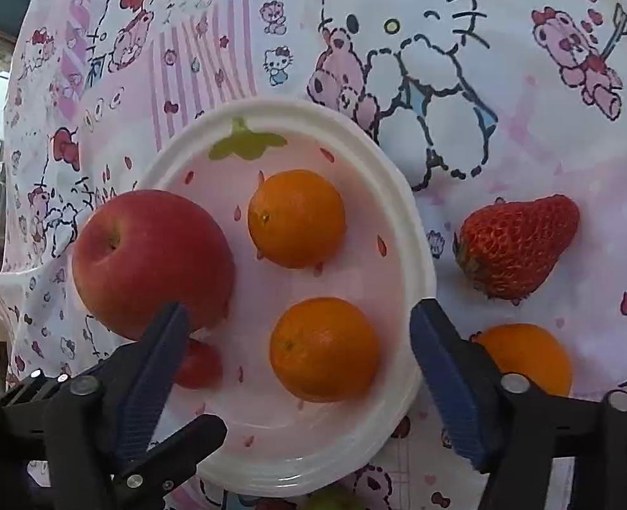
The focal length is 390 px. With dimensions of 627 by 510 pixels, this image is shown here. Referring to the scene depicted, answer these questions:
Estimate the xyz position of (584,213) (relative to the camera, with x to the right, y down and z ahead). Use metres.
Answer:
(0.099, -0.012, 0.118)

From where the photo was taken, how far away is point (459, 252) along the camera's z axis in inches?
5.00

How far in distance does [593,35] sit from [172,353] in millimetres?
181

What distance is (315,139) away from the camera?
0.175 metres

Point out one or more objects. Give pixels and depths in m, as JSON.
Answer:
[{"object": "cloth", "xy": [569, 36], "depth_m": 0.112}]

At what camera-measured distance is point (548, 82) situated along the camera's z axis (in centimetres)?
11.9

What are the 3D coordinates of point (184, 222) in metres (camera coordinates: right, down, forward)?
(-0.061, -0.015, 0.180)

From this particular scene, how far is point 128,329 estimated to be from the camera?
175 mm

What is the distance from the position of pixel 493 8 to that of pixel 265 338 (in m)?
0.188

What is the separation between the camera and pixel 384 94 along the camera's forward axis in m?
0.153

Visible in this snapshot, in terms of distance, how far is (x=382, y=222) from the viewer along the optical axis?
15.9 cm

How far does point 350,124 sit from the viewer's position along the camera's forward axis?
0.156 m

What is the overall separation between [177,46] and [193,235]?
0.134 meters

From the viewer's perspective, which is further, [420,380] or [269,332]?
[269,332]

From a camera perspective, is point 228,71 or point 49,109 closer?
point 228,71

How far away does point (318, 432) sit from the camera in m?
0.170

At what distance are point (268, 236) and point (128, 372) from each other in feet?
0.315

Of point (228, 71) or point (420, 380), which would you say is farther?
point (228, 71)
